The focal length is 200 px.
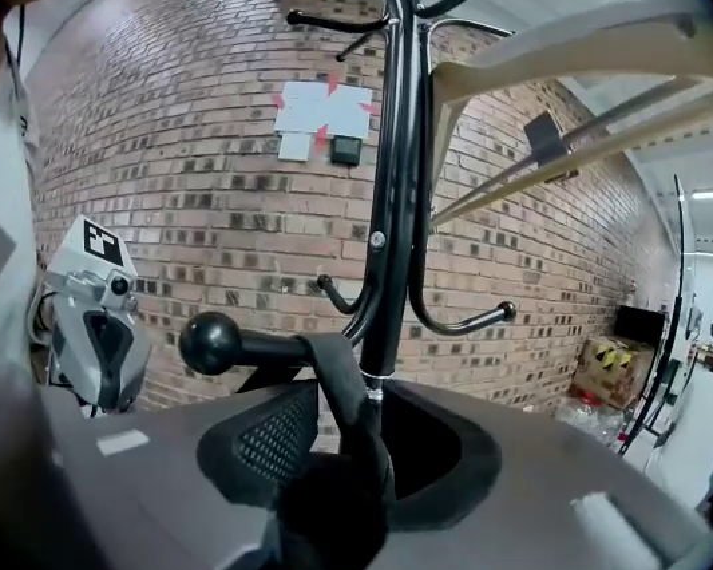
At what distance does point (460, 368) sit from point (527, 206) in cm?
69.2

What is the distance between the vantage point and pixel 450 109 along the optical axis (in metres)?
0.159

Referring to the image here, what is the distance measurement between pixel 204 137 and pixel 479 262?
103.0 centimetres

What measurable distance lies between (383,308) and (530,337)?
3.160 feet

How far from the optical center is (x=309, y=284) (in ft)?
1.915

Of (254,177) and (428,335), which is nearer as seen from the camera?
(254,177)

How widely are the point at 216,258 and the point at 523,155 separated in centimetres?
121.7

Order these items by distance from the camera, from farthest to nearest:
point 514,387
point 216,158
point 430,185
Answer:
point 514,387, point 216,158, point 430,185

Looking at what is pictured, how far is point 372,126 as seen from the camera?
1.769 feet

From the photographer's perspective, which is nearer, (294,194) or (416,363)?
(294,194)

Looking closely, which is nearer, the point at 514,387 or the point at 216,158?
the point at 216,158

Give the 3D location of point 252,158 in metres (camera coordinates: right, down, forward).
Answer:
(-0.316, -0.385, 0.511)

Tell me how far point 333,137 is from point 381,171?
53.8cm

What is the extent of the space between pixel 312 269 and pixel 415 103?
49.3 centimetres

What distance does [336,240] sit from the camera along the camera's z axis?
57.6 cm

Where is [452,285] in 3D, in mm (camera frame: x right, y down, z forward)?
(320, 3, 636)

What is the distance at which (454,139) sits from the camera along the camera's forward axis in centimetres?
57.5

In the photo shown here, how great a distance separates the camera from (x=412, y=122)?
0.135m

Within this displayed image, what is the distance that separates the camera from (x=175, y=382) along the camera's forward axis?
0.570 meters

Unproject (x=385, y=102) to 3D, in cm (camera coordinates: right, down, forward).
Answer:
(2.7, -16.0, 14.0)

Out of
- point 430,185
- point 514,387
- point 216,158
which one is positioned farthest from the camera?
point 514,387

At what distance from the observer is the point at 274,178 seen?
1.737 ft

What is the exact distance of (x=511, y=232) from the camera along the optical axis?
0.640 metres
